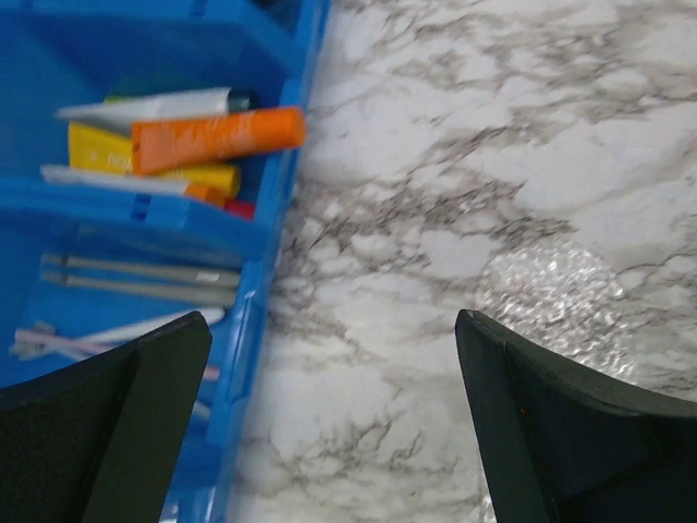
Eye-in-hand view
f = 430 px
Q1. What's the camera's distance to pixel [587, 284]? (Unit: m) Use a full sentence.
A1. The camera is separated from pixel [587, 284] by 0.335 meters.

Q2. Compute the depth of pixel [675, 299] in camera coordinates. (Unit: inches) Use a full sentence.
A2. The range from the camera to pixel [675, 299] is 12.9 inches.

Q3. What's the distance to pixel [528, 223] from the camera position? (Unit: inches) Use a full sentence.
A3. Pixel [528, 223] appears at a camera distance of 13.8 inches.

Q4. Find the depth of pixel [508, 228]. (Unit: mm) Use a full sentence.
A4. Measured from the camera, pixel [508, 228] is 352 millimeters away.

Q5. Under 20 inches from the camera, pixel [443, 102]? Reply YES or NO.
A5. YES

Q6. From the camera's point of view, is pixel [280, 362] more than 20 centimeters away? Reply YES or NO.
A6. YES

